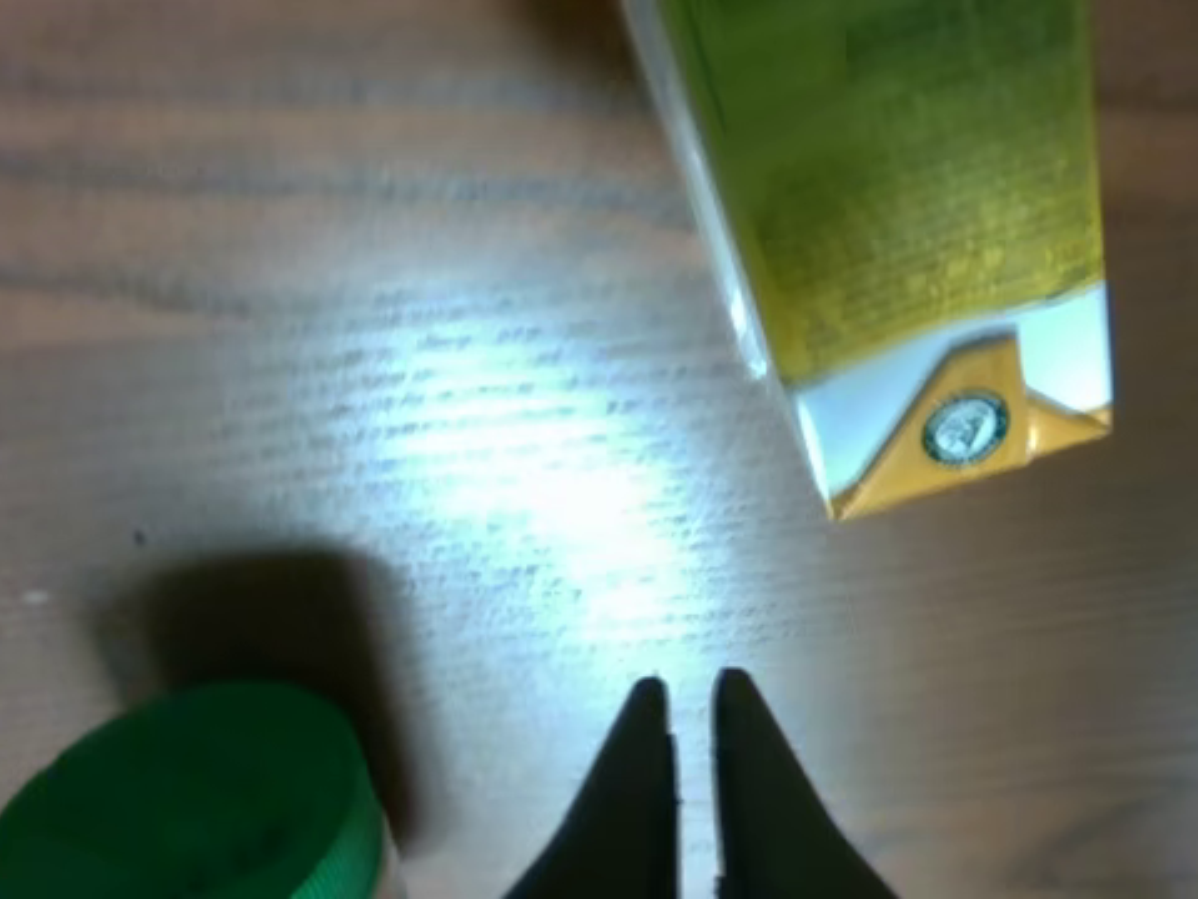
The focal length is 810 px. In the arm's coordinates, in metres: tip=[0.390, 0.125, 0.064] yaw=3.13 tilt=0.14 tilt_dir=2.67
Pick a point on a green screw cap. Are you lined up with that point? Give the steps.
Green screw cap: at (205, 800)
Going straight down, the gripper lands at: (634, 445)
Gap right in the picture ≈ -0.084 m
Gap up in the picture ≈ -0.055 m
Picture right, in the arm's axes = (cos(yaw), sin(yaw)) = (cos(3.13), sin(3.13)) = (-1.000, 0.012)
Picture up, in the arm's axes = (-sin(yaw), cos(yaw)) = (-0.012, -1.000)
Move = gap right × picture right + gap up × picture up = -0.084 × (-1.000, 0.012) + (-0.055) × (-0.012, -1.000) = (0.085, 0.054) m
New position = tip + move = (0.390, 0.125) + (0.085, 0.054) = (0.475, 0.179) m
Distance to move = √(0.085² + 0.054²) = 0.101 m
Lined up (within 0.02 m)? 0.101 ≥ 0.02, so no
